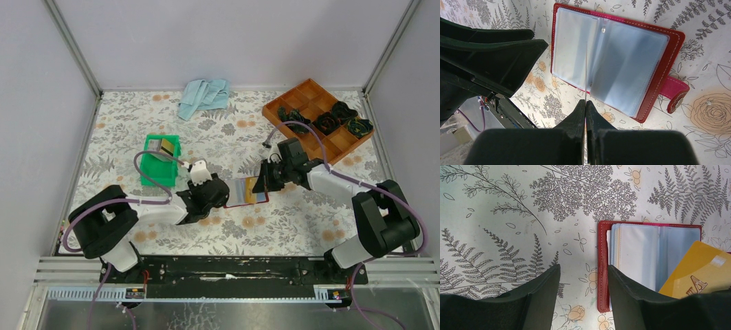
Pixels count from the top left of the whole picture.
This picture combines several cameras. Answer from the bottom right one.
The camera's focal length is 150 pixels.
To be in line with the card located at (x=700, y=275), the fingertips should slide 12.0 centimeters to the right.
